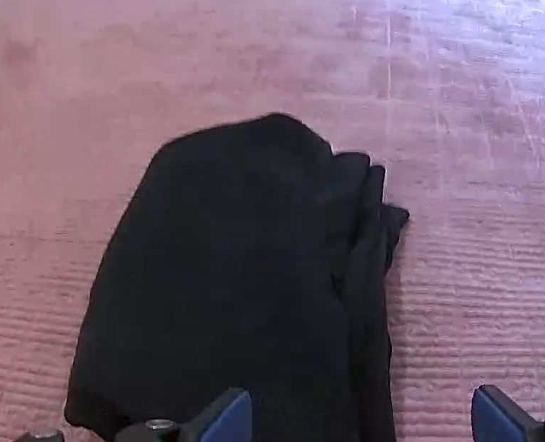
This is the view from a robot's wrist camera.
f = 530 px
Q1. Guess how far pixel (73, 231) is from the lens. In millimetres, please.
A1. about 564 millimetres

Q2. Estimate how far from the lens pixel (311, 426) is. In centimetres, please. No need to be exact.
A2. about 33 centimetres

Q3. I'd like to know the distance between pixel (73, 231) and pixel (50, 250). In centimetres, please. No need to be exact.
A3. about 3 centimetres

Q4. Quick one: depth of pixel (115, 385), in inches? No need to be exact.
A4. about 13 inches

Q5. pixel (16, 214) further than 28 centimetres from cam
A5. yep

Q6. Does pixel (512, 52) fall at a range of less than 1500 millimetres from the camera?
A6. yep

